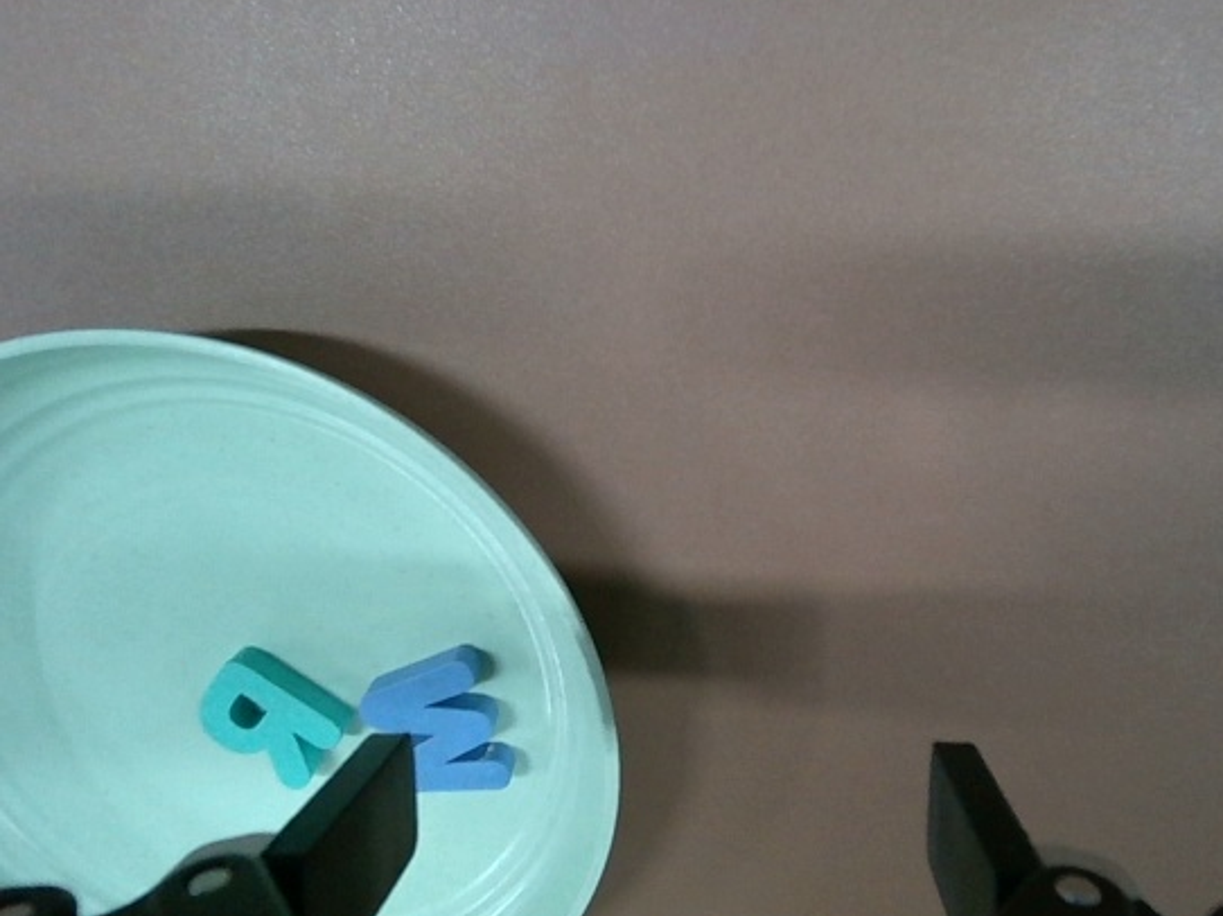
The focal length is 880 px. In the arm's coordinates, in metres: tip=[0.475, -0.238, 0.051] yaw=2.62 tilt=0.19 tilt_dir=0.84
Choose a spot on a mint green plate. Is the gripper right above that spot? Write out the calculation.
Mint green plate: at (138, 513)
Going straight down, the gripper lands at: (696, 640)
Gap right in the image: about -0.136 m
Gap up in the image: about 0.035 m
Image right, in the arm's axes = (cos(yaw), sin(yaw)) = (cos(2.62), sin(2.62)) = (-0.867, 0.498)
Image up, in the arm's axes = (-sin(yaw), cos(yaw)) = (-0.498, -0.867)
Move = gap right * image right + gap up * image up = -0.136 * (-0.867, 0.498) + 0.035 * (-0.498, -0.867) = (0.100, -0.098) m
Goal = tip + move = (0.475, -0.238) + (0.100, -0.098) = (0.575, -0.336) m
Length of the move = sqrt(0.100^2 + (-0.098)^2) = 0.140 m
Lined up (within 0.02 m)? 0.140 >= 0.02, so no
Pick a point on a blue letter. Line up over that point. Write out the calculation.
Blue letter: at (441, 720)
Going straight down, the gripper lands at: (696, 640)
Gap right in the image: about -0.063 m
Gap up in the image: about -0.017 m
Image right, in the arm's axes = (cos(yaw), sin(yaw)) = (cos(2.62), sin(2.62)) = (-0.867, 0.498)
Image up, in the arm's axes = (-sin(yaw), cos(yaw)) = (-0.498, -0.867)
Move = gap right * image right + gap up * image up = -0.063 * (-0.867, 0.498) + (-0.017) * (-0.498, -0.867) = (0.063, -0.017) m
Goal = tip + move = (0.475, -0.238) + (0.063, -0.017) = (0.538, -0.255) m
Length of the move = sqrt(0.063^2 + (-0.017)^2) = 0.065 m
Lined up already (within 0.02 m)? 0.065 >= 0.02, so no
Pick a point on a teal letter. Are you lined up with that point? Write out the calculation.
Teal letter: at (274, 716)
Going straight down, the gripper lands at: (696, 640)
Gap right in the image: about -0.105 m
Gap up in the image: about -0.016 m
Image right, in the arm's axes = (cos(yaw), sin(yaw)) = (cos(2.62), sin(2.62)) = (-0.867, 0.498)
Image up, in the arm's axes = (-sin(yaw), cos(yaw)) = (-0.498, -0.867)
Move = gap right * image right + gap up * image up = -0.105 * (-0.867, 0.498) + (-0.016) * (-0.498, -0.867) = (0.099, -0.038) m
Goal = tip + move = (0.475, -0.238) + (0.099, -0.038) = (0.574, -0.276) m
Length of the move = sqrt(0.099^2 + (-0.038)^2) = 0.106 m
Lined up (within 0.02 m)? 0.106 >= 0.02, so no
